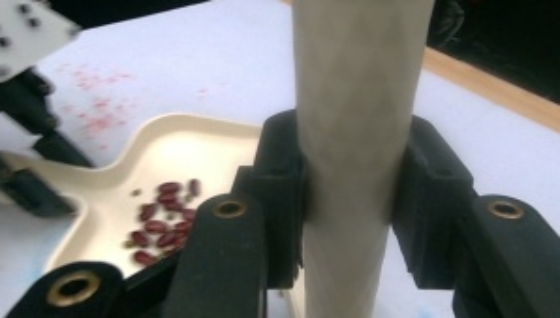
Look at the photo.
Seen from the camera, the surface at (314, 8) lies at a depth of 6.5cm.
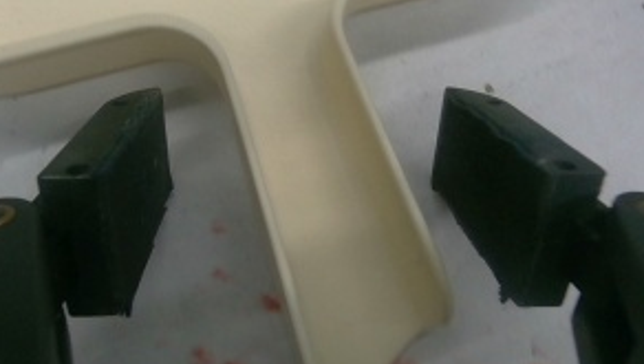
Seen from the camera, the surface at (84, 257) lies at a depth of 6.7cm.
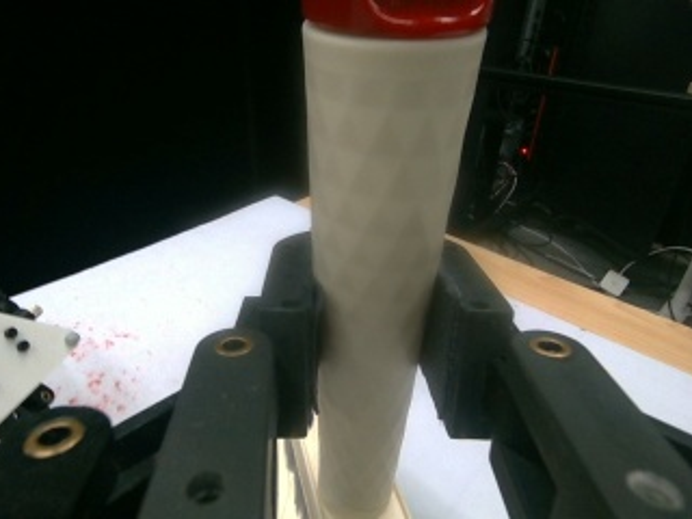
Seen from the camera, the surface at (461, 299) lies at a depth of 7.8cm.
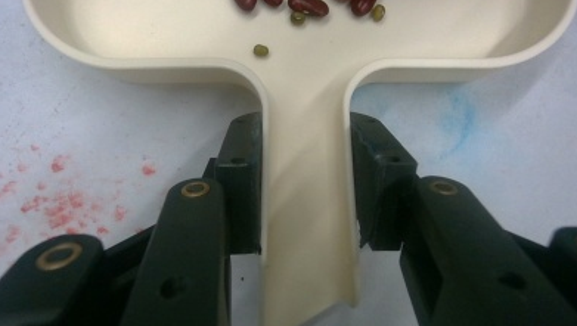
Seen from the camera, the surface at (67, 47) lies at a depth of 8.8cm.
